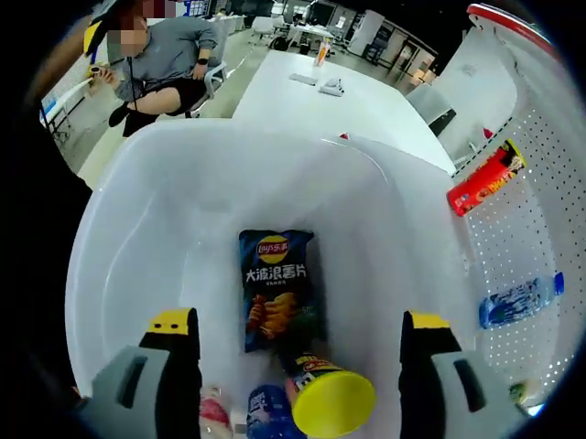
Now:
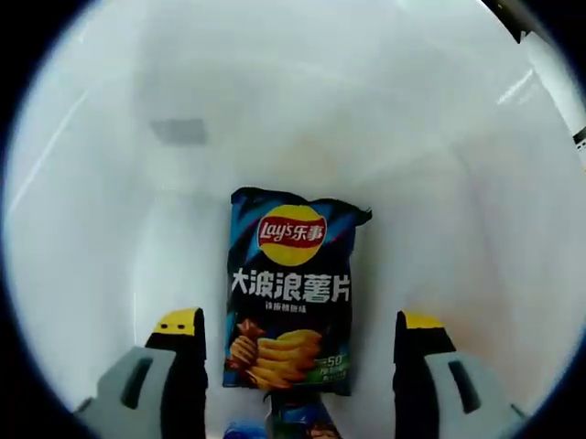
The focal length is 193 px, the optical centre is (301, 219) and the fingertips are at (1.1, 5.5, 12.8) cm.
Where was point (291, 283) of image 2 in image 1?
[276, 271]
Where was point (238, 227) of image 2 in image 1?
[245, 249]
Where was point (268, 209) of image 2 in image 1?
[260, 239]
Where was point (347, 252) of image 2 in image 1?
[301, 253]
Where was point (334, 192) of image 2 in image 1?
[292, 226]
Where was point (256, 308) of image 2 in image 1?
[261, 287]
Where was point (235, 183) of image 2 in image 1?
[241, 228]
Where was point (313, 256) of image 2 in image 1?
[284, 257]
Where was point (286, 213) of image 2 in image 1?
[269, 240]
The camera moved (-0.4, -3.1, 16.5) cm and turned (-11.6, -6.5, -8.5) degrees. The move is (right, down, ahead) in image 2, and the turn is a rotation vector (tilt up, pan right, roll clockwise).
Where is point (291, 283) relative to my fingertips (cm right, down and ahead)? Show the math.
In image 1: (276, 271)
Lens distortion: small
Without the rotation = (276, 271) rotated by (11.6, 6.5, 8.5) degrees = (294, 228)
Disparity in y = 228 − 283 = -55 px
Pixels from centre = 228 − 219 = 9 px
Depth = (focal length × move down − pixels from centre × move ahead) / disparity = (193 × (-3.1) − 9 × 16.5) / (-55) = (-598.3 − 148.5) / (-55) = -746.8 / (-55) = 13.6 cm
Right of the camera ≈ -0.7 cm
Down from the camera ≈ 4.7 cm
From the fingertips = (right, down, depth) − fingertips = (-0.7, 4.7, 13.6) − (1.1, 5.5, 12.8) = (-1.8, -0.8, 0.8) cm
Would closing now pinch that exact spot? maybe
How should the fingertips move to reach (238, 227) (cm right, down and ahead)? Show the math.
In image 1: (245, 249)
Lens distortion: small
Without the rotation = (245, 249) rotated by (11.6, 6.5, 8.5) degrees = (268, 203)
Disparity in x = 268 − 238 = 30 px
Pixels from centre = 268 − 301 = -33 px
Depth = (focal length × move right − pixels from centre × move ahead) / disparity = (193 × (-0.4) − (-33) × 16.5) / 30 = (-77.2 − (-544.5)) / 30 = 467.3 / 30 = 15.6 cm
Right of the camera ≈ -5.3 cm
Down from the camera ≈ 0.6 cm
From the fingertips = (right, down, depth) − fingertips = (-5.3, 0.6, 15.6) − (1.1, 5.5, 12.8) = (-6.4, -4.9, 2.8) cm
Would closing now pinch that exact spot? no
